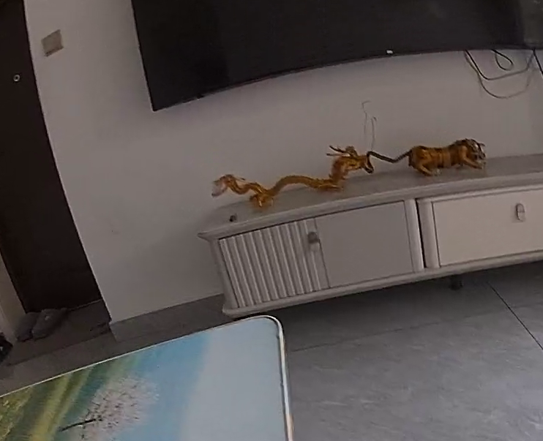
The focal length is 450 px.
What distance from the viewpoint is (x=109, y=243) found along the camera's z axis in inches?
66.96

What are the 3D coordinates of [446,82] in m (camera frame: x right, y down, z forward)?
(0.564, -0.513, 1.446)

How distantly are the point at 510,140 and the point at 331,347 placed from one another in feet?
3.25

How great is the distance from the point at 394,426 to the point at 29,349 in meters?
2.05

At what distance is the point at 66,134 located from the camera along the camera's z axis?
5.289 ft

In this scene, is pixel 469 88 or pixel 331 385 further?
pixel 469 88

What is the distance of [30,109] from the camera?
220.3 cm

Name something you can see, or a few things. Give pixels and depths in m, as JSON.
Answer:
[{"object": "table", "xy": [231, 417], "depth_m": 0.355}]

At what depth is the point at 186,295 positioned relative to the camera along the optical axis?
1.72 metres

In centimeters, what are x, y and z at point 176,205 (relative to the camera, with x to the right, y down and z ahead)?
(-34.3, -6.8, 162.3)

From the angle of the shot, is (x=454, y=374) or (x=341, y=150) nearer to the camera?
(x=454, y=374)

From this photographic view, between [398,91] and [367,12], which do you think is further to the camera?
[398,91]

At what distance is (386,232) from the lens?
129.3 cm

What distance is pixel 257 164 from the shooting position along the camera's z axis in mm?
1556

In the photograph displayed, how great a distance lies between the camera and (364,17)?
1.36 meters

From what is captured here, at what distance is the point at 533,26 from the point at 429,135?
0.57m

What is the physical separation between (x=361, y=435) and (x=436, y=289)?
0.72 metres

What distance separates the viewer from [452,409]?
2.889 ft
